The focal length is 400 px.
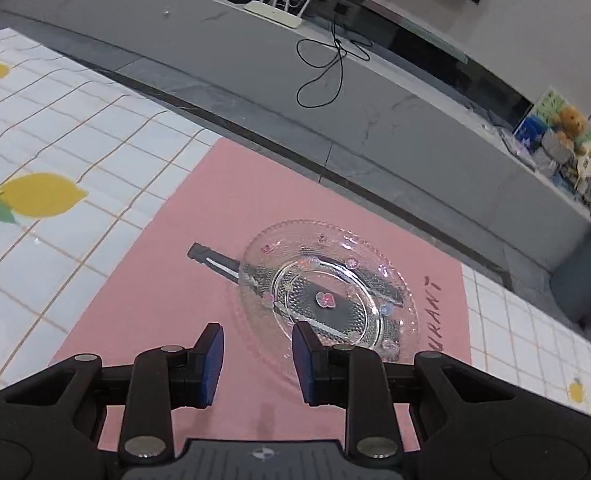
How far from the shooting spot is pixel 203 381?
0.309ft

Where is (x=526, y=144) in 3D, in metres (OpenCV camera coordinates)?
(0.942, -0.379, 1.374)

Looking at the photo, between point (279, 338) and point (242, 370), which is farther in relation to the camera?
point (279, 338)

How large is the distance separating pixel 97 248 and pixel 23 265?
53 millimetres

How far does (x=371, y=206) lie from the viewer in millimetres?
1174

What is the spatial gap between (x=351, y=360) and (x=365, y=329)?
7.76 inches

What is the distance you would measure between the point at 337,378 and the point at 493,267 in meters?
1.352

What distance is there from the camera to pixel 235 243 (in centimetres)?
29.6

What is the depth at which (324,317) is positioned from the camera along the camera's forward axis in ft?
0.922

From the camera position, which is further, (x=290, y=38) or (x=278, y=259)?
(x=290, y=38)

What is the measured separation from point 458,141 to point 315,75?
1.737 feet

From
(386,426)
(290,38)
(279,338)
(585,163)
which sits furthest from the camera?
(585,163)

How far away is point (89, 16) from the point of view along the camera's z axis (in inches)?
46.84

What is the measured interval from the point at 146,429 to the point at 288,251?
0.252 meters

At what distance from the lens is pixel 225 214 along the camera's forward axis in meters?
0.313

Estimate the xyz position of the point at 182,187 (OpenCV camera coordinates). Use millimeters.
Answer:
(-93, -43, 315)

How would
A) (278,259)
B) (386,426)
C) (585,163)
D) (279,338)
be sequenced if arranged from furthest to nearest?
(585,163) > (278,259) > (279,338) > (386,426)

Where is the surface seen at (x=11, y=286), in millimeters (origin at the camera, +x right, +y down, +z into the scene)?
(-171, 29, 194)

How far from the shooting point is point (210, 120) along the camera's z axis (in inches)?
45.14

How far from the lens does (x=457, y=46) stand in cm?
125.9

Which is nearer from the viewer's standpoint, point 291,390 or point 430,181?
point 291,390

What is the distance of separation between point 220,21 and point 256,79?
0.237 meters

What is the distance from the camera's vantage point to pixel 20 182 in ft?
0.802
